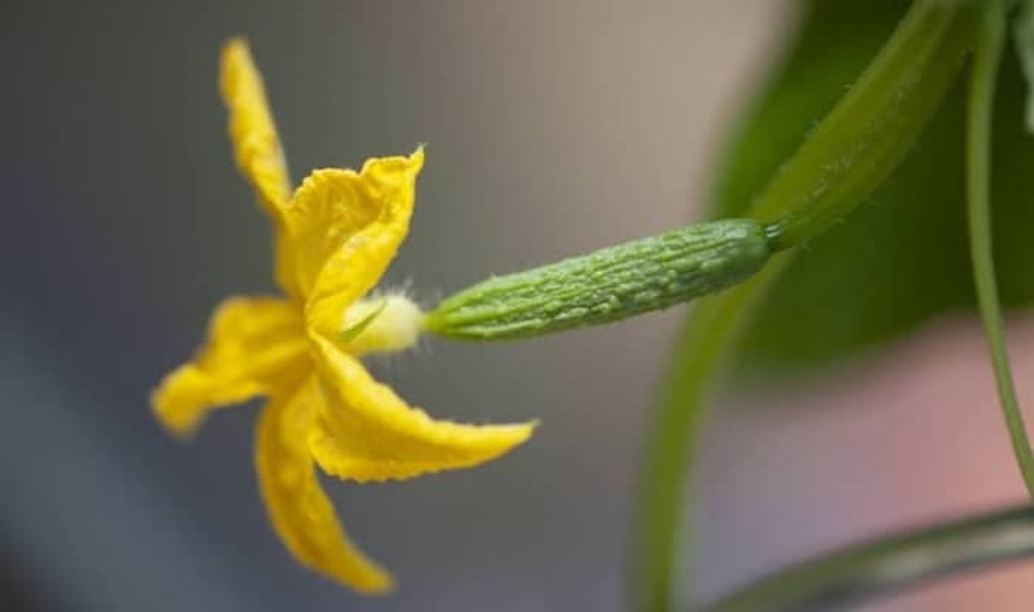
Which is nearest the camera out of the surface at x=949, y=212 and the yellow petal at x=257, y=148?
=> the yellow petal at x=257, y=148
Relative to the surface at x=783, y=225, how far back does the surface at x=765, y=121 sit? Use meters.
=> 0.064 m
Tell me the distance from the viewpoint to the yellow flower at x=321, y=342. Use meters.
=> 0.156 m
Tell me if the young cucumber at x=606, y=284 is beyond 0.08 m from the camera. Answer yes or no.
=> yes
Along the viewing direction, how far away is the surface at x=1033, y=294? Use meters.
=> 0.218 m
